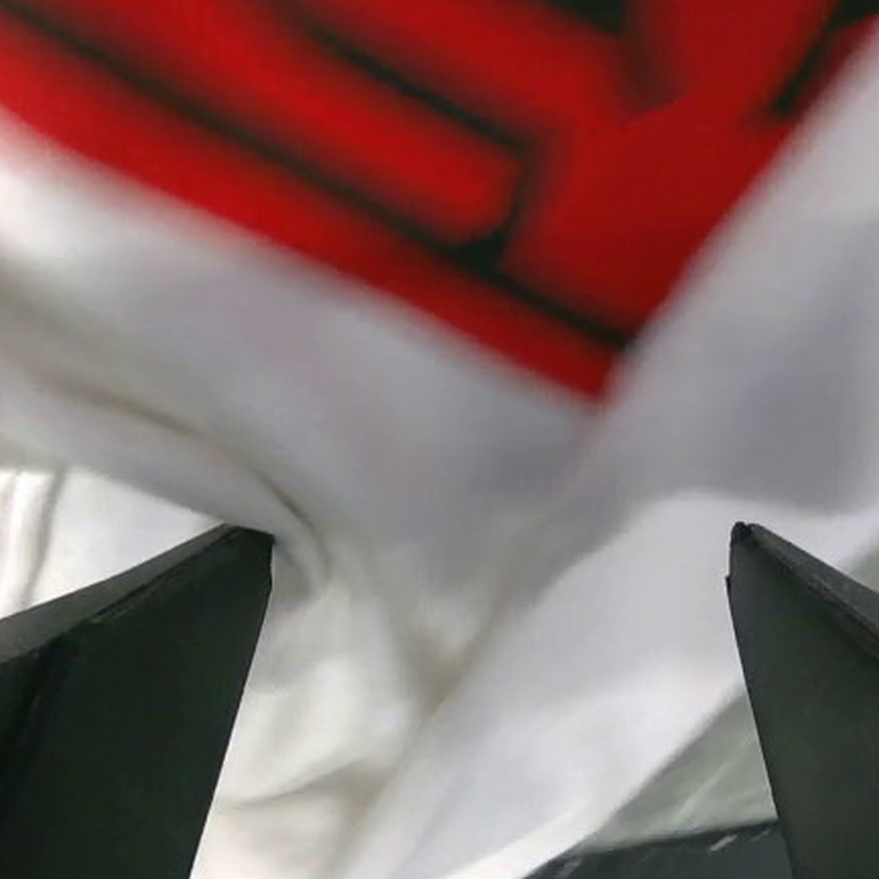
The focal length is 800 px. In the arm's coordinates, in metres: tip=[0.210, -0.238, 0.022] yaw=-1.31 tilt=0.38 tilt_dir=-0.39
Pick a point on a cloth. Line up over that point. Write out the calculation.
Cloth: at (502, 492)
Going straight down, the gripper lands at: (484, 493)
Error right in the picture ≈ 0.004 m
Error up in the picture ≈ -0.001 m
Picture right, in the arm's axes = (cos(yaw), sin(yaw)) = (cos(-1.31), sin(-1.31)) = (0.258, -0.966)
Picture up, in the arm's axes = (-sin(yaw), cos(yaw)) = (0.966, 0.258)
Move = error right × picture right + error up × picture up = 0.004 × (0.258, -0.966) + (-0.001) × (0.966, 0.258) = (0.000, -0.004) m
New position = tip + move = (0.210, -0.238) + (0.000, -0.004) = (0.210, -0.242) m
Length of the move = √(0.000² + (-0.004)²) = 0.004 m
Already lined up (within 0.02 m)? 0.004 < 0.02, so yes
